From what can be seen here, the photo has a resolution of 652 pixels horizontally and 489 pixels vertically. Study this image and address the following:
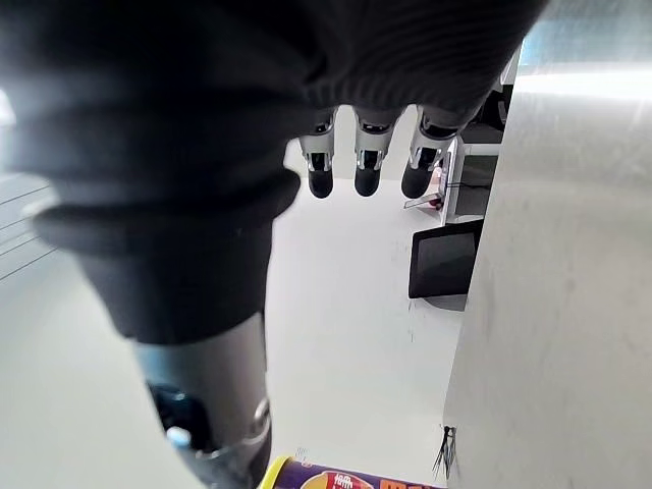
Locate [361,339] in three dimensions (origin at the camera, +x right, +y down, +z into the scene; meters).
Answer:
(0.161, 0.309, 1.142)

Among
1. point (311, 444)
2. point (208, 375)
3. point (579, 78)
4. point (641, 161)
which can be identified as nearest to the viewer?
point (208, 375)

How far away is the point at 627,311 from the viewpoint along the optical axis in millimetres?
149

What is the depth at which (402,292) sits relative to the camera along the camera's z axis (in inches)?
51.51

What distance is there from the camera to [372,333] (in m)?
1.159

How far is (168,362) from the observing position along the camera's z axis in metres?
0.064

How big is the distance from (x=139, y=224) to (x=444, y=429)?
875 millimetres

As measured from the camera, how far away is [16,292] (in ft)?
4.321

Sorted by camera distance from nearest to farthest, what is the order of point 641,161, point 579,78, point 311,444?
point 641,161, point 579,78, point 311,444

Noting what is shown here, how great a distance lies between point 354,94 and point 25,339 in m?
1.549

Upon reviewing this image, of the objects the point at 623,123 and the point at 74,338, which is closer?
the point at 623,123

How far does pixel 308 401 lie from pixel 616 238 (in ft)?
3.128

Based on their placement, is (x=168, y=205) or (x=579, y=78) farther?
(x=579, y=78)

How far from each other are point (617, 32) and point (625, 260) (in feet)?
0.429

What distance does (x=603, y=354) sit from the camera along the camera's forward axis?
16.6cm

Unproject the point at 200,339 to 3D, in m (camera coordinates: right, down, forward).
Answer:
(-0.024, 0.017, 0.064)

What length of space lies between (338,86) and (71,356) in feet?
4.473

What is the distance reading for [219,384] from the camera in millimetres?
68

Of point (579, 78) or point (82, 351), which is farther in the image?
point (82, 351)

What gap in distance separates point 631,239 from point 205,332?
0.201 metres

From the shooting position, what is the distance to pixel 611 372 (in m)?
0.154

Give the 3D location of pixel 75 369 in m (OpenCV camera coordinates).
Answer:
(-0.803, 0.374, 1.016)

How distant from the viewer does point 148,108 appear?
0.150 ft
